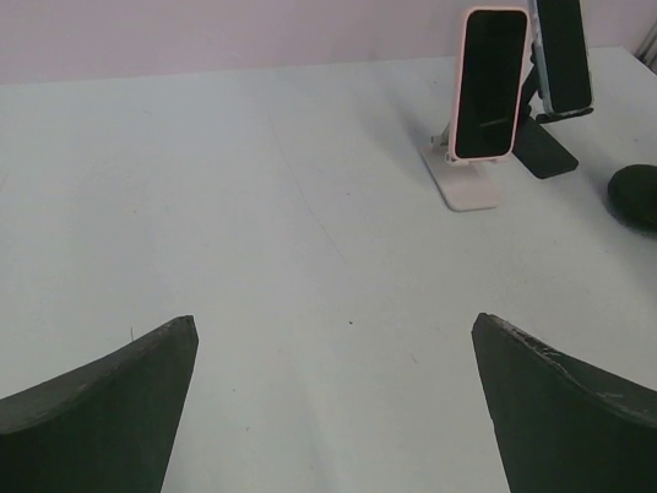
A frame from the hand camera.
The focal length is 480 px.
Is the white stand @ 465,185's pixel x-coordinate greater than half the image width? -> yes
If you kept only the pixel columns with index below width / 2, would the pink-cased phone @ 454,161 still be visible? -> no
